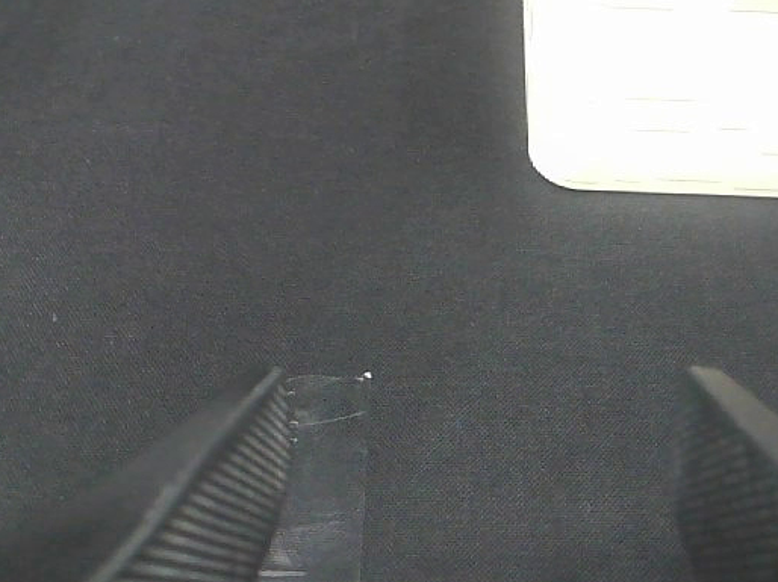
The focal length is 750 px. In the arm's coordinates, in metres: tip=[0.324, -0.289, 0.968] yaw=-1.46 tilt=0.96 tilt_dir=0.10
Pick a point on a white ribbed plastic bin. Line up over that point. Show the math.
White ribbed plastic bin: at (722, 59)
Going straight down, the gripper lands: below the image
Error right in the image ~ 0.121 m
Error up in the image ~ 0.222 m
Image right, in the arm's axes = (cos(yaw), sin(yaw)) = (cos(-1.46), sin(-1.46)) = (0.111, -0.994)
Image up, in the arm's axes = (-sin(yaw), cos(yaw)) = (0.994, 0.111)
Move = error right * image right + error up * image up = 0.121 * (0.111, -0.994) + 0.222 * (0.994, 0.111) = (0.234, -0.096) m
New position = tip + move = (0.324, -0.289) + (0.234, -0.096) = (0.558, -0.385) m
Distance to move = sqrt(0.234**2 + (-0.096)**2) = 0.253 m
Already lined up (within 0.02 m)? 0.253 >= 0.02, so no
